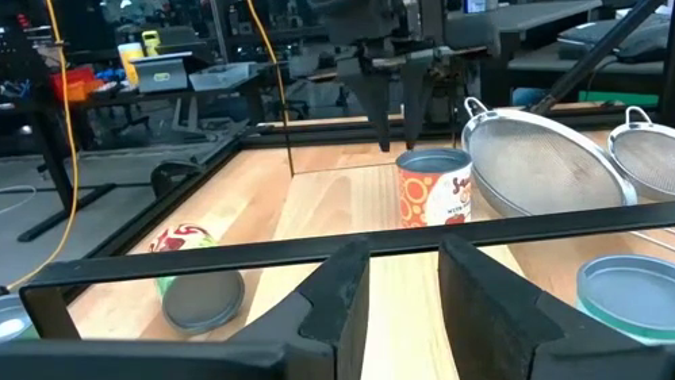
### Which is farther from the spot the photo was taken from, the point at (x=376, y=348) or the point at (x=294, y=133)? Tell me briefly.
The point at (x=294, y=133) lies farther out.

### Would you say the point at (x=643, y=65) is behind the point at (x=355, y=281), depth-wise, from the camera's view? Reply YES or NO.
YES.

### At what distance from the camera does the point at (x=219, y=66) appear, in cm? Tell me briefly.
Looks like 206.5 centimetres.

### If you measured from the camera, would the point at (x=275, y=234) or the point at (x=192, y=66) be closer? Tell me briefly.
Looks like the point at (x=275, y=234).

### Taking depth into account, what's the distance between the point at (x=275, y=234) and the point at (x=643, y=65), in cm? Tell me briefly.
Close to 74.2 centimetres.

